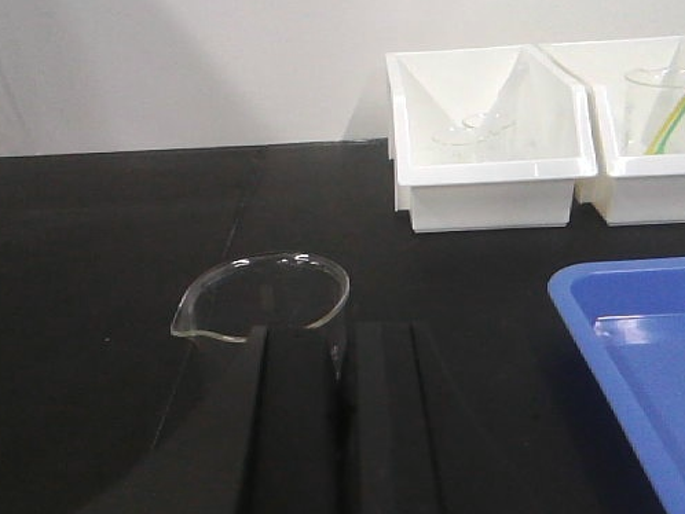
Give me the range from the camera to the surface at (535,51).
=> Approximately 68.1 centimeters
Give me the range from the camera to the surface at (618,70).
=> Approximately 70.0 centimeters
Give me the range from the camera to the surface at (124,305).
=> Approximately 50.3 centimeters
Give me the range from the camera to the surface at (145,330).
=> Approximately 47.1 centimeters
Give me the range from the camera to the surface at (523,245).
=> Approximately 54.3 centimeters
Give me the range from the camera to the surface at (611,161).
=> Approximately 52.2 centimeters
